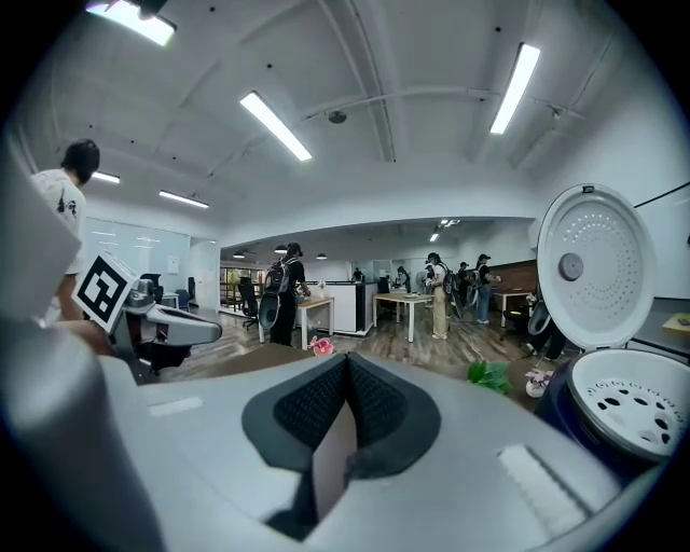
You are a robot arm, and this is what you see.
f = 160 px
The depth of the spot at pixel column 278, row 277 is 2.0 metres.
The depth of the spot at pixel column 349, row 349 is 2.3 metres.
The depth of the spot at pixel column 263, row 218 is 3.8 metres.
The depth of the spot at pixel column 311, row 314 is 3.0 metres.
